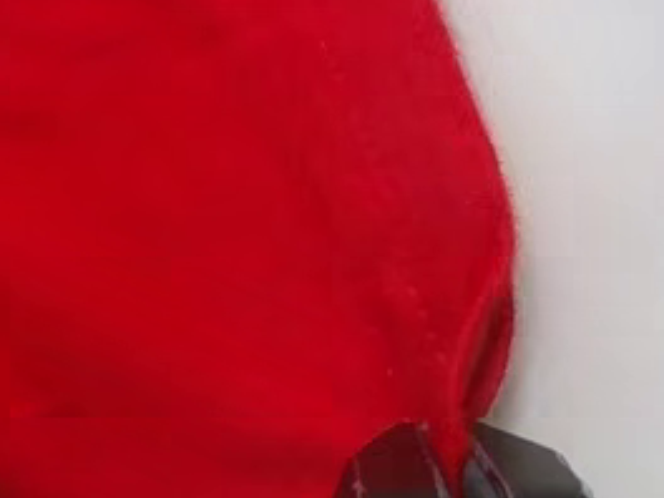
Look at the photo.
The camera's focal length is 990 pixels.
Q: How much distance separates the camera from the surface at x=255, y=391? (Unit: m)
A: 0.106 meters
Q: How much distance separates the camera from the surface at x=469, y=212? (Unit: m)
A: 0.099 meters
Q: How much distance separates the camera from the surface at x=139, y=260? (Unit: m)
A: 0.117 meters
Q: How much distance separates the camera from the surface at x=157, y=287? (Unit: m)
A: 0.115 meters
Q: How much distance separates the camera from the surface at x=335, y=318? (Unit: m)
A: 0.106 meters
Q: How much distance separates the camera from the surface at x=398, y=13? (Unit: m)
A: 0.112 meters
